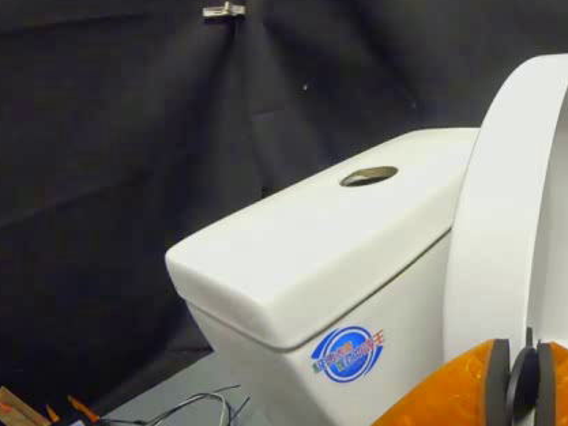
> Would you say the spot at pixel (476, 417) sits under 4.6 centimeters away from the camera?
No
> What distance is the spot at pixel (213, 302) from the camera at, in centimetres?
I'd estimate 22.0 centimeters.
> So how far away from us is the spot at pixel (166, 15) in this picture, in centimetres?
Roughly 85.3 centimeters.
> Find which of the spot at pixel (330, 287) and the spot at pixel (427, 74) lies farther from the camera.
The spot at pixel (427, 74) is the farther one.
> Check: the spot at pixel (204, 169) nearer than 60 centimeters to camera?
No
